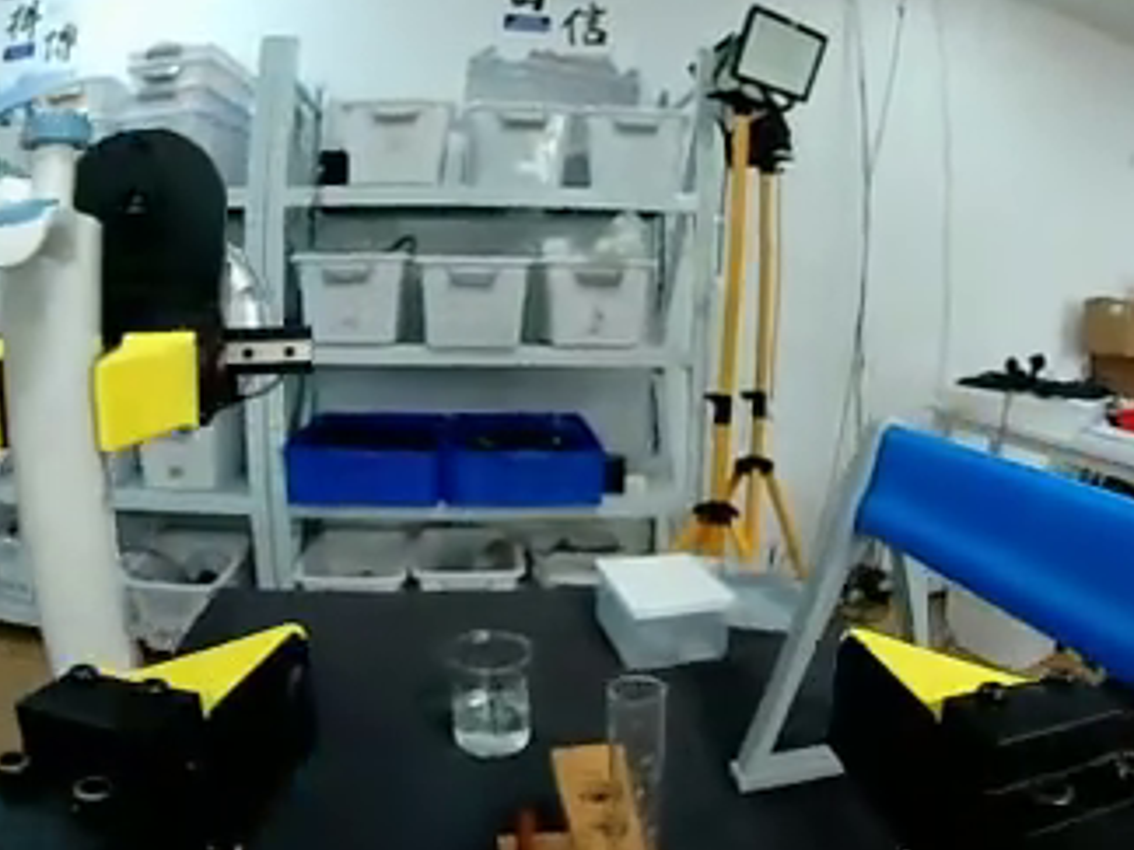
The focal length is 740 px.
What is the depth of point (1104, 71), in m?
2.79
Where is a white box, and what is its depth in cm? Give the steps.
Pixel: (474, 295)
Edge pixels: (425, 302), (523, 302)
Size in the image = 523 - 425 = 98 px
Actual size ≈ 24.5 cm
Depth = focal length * actual size / size in the image = 740 * 24.5 / 98 = 185.0 cm
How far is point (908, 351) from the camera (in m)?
2.73
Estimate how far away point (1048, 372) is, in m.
2.89
